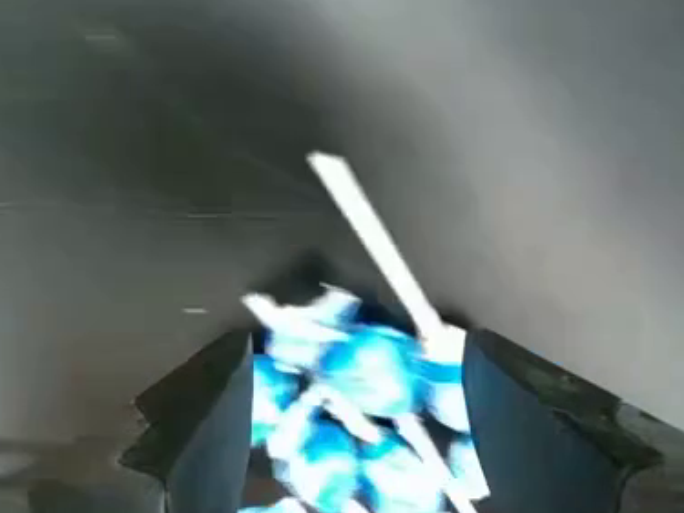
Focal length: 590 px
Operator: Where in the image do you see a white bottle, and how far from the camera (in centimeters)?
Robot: I can't answer that: there isn't a white bottle in the photo.
